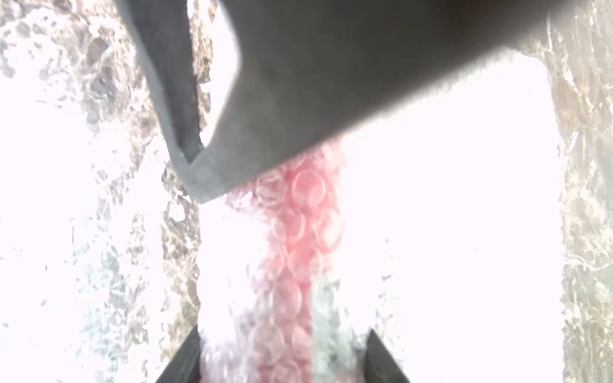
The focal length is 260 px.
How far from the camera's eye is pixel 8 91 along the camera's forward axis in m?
0.083

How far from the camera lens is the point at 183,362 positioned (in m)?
0.070

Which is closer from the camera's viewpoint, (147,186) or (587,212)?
(147,186)

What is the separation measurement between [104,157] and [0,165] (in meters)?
0.032

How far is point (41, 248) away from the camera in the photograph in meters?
0.086

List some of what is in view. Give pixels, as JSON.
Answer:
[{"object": "wrapped bottle", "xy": [298, 235]}]

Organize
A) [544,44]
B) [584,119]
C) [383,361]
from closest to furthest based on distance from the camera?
[383,361]
[544,44]
[584,119]

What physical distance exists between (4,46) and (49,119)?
28mm

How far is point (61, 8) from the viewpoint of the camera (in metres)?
0.091

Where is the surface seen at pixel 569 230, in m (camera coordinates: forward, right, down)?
(0.254, 0.233, 0.032)

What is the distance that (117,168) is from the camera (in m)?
0.097

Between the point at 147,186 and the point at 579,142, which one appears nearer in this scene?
the point at 147,186

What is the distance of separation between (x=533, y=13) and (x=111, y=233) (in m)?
0.124

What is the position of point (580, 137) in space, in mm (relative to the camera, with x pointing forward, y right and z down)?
(273, 261, -49)

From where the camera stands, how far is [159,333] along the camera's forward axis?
10.2 cm

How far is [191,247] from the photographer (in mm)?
109

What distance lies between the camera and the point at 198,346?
0.249 feet

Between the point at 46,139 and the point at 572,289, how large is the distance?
379mm
